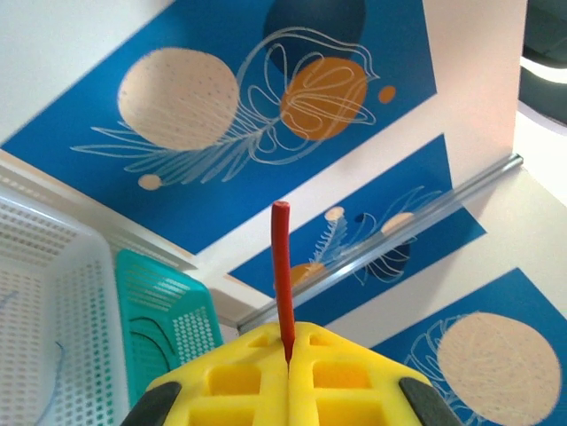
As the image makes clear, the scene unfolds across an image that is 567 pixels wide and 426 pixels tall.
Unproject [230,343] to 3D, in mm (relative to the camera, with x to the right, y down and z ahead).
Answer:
(-12, 30, 79)

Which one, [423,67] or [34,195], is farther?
[423,67]

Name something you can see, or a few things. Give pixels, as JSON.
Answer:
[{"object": "red cable", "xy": [282, 257]}]

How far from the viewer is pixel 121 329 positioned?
504 millimetres

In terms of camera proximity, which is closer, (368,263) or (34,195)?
(34,195)

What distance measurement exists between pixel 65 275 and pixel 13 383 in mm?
166

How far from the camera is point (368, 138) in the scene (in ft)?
2.342

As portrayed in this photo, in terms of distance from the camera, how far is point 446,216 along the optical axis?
0.989 m

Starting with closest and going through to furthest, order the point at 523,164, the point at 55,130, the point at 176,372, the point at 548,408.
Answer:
the point at 176,372 → the point at 55,130 → the point at 548,408 → the point at 523,164

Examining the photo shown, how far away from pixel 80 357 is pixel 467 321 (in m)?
0.828

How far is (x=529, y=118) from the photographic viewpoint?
8.715 ft

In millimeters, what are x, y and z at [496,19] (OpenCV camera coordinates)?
(376, -340, 610)

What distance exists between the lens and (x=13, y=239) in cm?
50.2

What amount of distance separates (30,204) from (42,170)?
0.056 metres

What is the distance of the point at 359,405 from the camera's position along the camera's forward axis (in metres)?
0.059

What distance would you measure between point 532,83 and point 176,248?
2.829 meters

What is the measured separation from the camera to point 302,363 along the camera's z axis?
0.071m

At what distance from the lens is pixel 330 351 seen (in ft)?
0.246
